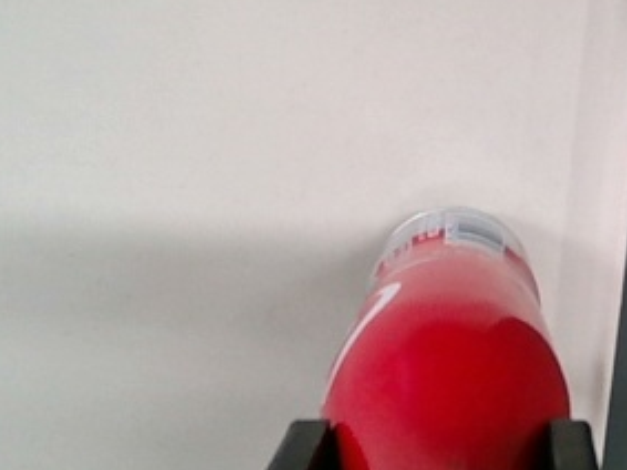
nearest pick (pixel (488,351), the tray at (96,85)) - pixel (488,351)
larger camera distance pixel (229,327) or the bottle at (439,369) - pixel (229,327)
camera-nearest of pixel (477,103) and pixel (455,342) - pixel (455,342)
